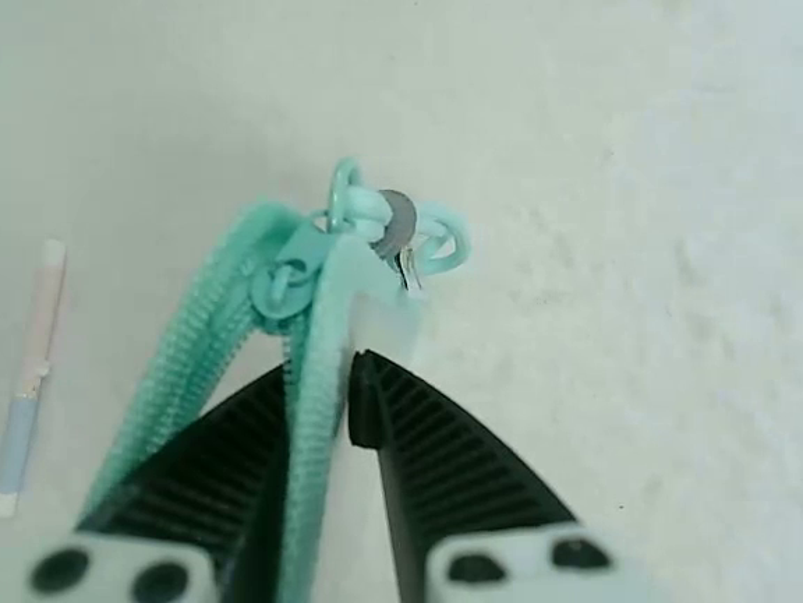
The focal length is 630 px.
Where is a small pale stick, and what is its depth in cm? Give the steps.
Position in the image: (29, 377)
Opposite edges: (1, 518), (59, 242)
Apparent size = √((59 − 1)² + (518 − 242)²) = 282 px
Actual size ≈ 13.9 cm
Distance = focal length × actual size ÷ apparent size = 630 × 13.9 ÷ 282 = 31.1 cm
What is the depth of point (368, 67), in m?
0.291
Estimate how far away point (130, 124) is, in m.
0.310
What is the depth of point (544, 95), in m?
0.276
